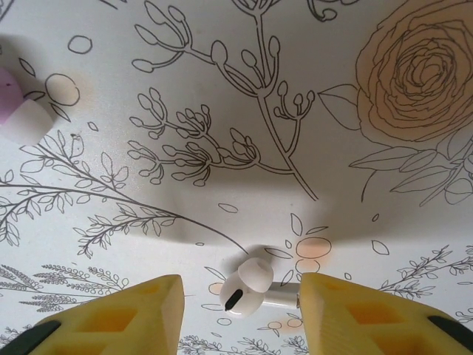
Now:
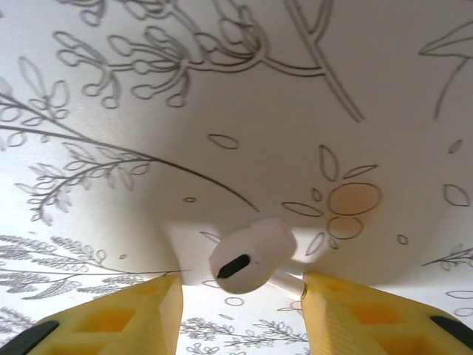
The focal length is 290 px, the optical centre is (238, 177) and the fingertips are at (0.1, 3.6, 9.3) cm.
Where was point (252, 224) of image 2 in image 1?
[243, 262]
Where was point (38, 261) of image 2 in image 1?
[72, 285]
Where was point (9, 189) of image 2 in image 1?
[67, 231]
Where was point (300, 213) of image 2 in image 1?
[277, 256]
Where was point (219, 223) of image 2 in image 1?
[219, 261]
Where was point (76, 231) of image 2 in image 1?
[109, 263]
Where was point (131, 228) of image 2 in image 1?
[152, 263]
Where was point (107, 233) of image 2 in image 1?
[133, 265]
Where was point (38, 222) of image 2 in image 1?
[82, 256]
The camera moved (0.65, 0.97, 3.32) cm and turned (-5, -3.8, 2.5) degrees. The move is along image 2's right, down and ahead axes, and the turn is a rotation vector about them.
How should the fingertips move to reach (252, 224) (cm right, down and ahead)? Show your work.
Match in image 1: (243, 262)
Lens distortion: small, but the parallax is too slight for a reliable depth
Depth ~ 7.9 cm
Right of the camera = (x - centre x) * depth / focal length = (252 - 238) * 7.9 / 290 = 0.4 cm
Down from the camera = (y - centre y) * depth / focal length = (224 - 177) * 7.9 / 290 = 1.3 cm
From the fingertips = (right, down, depth) - fingertips = (0.4, 1.3, 7.9) - (0.1, 3.6, 9.3) = (0.3, -2.3, -1.4) cm
Between the fingers? no
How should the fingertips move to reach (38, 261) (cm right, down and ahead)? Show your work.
Match in image 1: (72, 285)
Lens distortion: small
Corrected for the turn = (72, 285) rotated by (5, 3.8, -2.5) degrees = (105, 260)
Parallax in x = 105 - 38 = 67 px
Pixels from centre = 105 - 238 = -133 px
Depth = (focal length * move right - pixels from centre * move ahead) / parallax = (290 * 0.65 - (-133) * 3.32) / 67 = (188.5 - (-441.56)) / 67 = 630.06 / 67 = 9.4 cm
Right of the camera = (x - centre x) * depth / focal length = (38 - 238) * 9.4 / 290 = -6.5 cm
Down from the camera = (y - centre y) * depth / focal length = (261 - 177) * 9.4 / 290 = 2.7 cm
From the fingertips = (right, down, depth) - fingertips = (-6.5, 2.7, 9.4) - (0.1, 3.6, 9.3) = (-6.6, -0.9, 0.1) cm
Between the fingers? no
